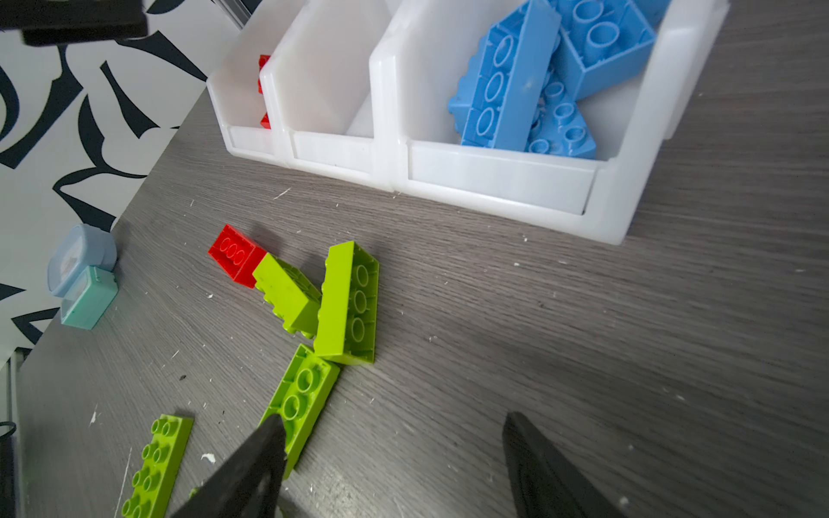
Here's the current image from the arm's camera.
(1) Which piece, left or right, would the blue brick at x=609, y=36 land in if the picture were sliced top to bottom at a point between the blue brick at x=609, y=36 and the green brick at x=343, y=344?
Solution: right
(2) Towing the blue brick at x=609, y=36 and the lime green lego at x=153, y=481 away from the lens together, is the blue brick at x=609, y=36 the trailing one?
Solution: yes
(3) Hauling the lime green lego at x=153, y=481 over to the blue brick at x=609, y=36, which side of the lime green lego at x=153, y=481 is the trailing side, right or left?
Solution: left
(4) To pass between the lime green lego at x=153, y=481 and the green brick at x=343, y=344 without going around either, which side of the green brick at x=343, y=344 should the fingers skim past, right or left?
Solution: left
